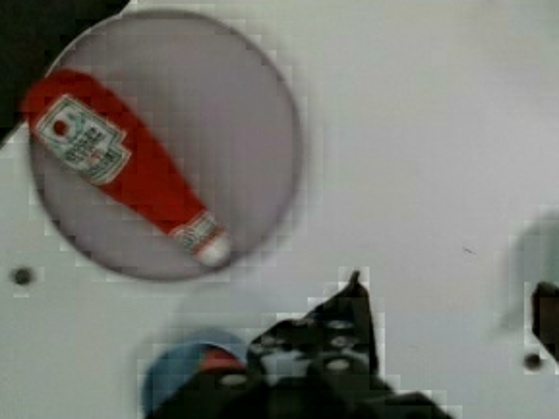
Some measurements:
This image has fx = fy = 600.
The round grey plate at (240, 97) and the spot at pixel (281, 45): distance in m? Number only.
0.060
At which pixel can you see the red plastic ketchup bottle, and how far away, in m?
(118, 170), 0.510 m
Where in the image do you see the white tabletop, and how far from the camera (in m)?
(424, 118), 0.537 m
